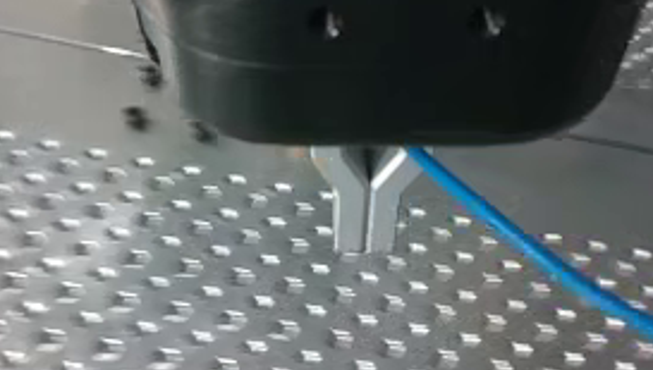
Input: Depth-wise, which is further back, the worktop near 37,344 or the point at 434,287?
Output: point at 434,287
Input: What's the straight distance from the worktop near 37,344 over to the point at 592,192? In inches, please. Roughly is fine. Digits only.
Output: 10
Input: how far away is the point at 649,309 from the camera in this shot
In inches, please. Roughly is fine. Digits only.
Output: 12
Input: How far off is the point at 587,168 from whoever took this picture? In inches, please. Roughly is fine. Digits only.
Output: 14
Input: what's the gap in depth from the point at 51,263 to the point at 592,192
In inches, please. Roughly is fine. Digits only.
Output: 3
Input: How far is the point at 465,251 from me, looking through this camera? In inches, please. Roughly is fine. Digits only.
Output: 12
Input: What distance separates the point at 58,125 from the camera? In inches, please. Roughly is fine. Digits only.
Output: 13
